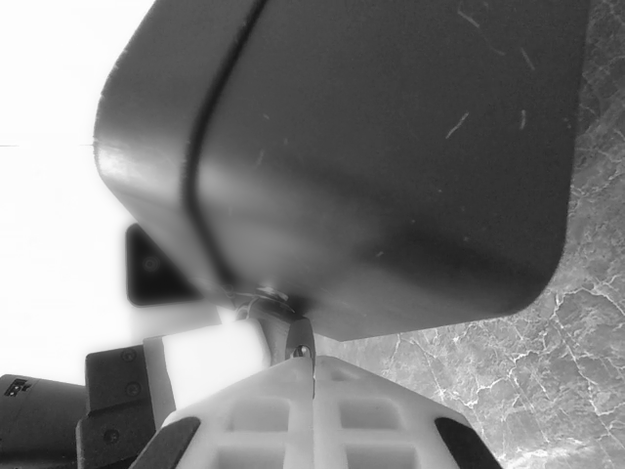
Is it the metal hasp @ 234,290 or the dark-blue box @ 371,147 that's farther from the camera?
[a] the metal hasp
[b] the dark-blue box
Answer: a
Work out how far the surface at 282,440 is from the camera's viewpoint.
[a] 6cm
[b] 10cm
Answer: a
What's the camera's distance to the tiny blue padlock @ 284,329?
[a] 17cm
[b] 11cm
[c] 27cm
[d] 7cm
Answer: b
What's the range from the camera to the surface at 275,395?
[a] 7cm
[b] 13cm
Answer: a
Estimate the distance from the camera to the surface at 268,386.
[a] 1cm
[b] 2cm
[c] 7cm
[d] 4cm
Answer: c
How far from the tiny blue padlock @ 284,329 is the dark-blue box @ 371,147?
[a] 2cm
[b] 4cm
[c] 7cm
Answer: c
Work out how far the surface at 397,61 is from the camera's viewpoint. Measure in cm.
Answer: 6cm
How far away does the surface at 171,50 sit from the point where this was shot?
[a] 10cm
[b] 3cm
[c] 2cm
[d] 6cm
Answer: d
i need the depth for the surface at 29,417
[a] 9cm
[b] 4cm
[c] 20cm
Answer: c
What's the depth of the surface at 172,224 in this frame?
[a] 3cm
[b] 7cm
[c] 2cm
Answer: b
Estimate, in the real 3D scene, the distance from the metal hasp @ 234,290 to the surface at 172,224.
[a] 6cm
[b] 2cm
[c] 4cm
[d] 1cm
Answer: a
